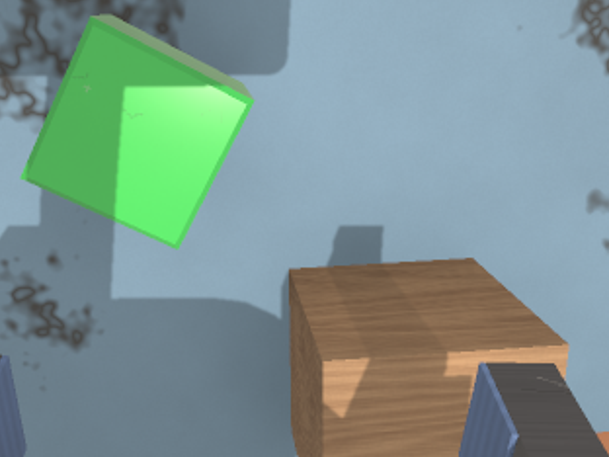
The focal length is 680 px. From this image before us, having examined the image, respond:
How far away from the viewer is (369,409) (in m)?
0.152

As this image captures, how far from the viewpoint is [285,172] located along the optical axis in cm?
18.8

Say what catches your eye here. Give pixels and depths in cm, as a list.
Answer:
- cube [137, 129]: 14.1 cm
- block [397, 399]: 15.2 cm

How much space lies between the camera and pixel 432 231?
7.89 inches

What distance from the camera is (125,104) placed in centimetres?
13.9

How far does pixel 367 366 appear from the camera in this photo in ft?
0.486
